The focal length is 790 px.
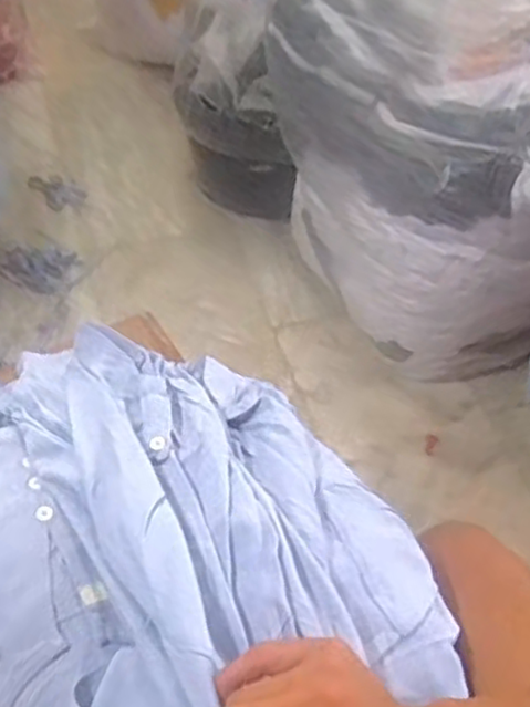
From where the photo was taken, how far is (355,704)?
1.138 ft

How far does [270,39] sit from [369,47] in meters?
0.17

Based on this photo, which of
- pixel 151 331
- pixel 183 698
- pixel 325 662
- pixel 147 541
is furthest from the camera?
pixel 151 331

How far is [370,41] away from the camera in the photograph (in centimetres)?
117.5

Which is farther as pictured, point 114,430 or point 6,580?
point 114,430

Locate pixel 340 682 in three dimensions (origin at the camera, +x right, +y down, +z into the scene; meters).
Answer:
(0.035, 0.155, 0.354)

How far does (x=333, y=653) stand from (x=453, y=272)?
35.93 inches

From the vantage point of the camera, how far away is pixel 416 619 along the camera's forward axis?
0.51 m

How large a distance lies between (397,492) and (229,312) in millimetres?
484

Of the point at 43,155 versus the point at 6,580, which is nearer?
the point at 6,580

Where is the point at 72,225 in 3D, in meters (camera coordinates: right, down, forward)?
(-0.379, -0.246, 1.624)

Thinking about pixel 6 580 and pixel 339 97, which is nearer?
pixel 6 580

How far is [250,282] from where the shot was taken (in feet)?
5.10

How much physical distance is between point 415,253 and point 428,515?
1.325ft

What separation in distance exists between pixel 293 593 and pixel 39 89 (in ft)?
5.71

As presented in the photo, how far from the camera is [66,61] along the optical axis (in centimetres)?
199.5

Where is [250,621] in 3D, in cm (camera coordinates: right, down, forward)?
(-0.8, 15.9, 45.1)

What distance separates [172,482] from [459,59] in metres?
0.81

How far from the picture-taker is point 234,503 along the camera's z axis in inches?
20.15

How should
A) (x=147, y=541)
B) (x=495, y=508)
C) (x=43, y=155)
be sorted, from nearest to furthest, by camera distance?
(x=147, y=541)
(x=495, y=508)
(x=43, y=155)

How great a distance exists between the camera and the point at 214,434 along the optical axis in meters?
0.57

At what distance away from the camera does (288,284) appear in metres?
1.55

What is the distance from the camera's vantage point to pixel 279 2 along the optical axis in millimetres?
1217
